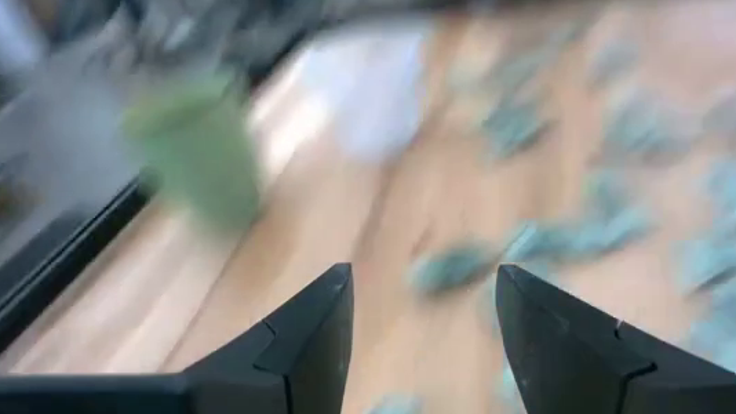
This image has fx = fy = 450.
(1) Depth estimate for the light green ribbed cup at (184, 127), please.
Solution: 291 millimetres
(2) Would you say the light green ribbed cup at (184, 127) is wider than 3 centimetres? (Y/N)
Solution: Y
